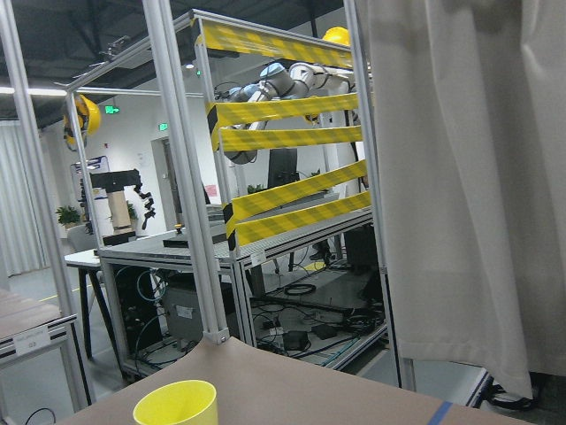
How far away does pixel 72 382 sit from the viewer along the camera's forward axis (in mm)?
1157

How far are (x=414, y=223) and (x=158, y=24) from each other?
0.595 meters

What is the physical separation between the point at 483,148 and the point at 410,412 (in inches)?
16.34

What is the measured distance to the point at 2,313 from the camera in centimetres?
122.9

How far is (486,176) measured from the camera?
0.656 m

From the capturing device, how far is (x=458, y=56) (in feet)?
2.147

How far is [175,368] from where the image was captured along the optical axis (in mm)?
682

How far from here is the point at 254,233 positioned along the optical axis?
5.231 feet

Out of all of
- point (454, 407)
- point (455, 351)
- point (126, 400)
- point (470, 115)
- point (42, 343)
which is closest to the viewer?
point (454, 407)

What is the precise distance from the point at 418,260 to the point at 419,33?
1.337ft

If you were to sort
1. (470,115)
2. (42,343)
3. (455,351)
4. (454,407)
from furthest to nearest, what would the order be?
(42,343)
(455,351)
(470,115)
(454,407)

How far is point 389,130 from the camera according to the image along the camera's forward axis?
0.768 metres

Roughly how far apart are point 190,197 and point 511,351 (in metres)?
0.612

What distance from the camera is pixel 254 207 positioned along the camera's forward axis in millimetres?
1592

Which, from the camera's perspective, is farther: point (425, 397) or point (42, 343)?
point (42, 343)

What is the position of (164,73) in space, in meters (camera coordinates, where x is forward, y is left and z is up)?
(0.748, 0.215, 0.256)

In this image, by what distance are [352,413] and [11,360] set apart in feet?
3.046

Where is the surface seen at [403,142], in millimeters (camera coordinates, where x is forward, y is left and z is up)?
(762, -224, 134)

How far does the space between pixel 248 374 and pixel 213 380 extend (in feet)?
0.175

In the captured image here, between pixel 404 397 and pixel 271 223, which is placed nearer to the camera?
pixel 404 397

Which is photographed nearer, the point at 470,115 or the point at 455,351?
the point at 470,115

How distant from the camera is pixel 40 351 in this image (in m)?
1.071

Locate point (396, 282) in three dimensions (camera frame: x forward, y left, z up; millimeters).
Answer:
(796, -220, -131)
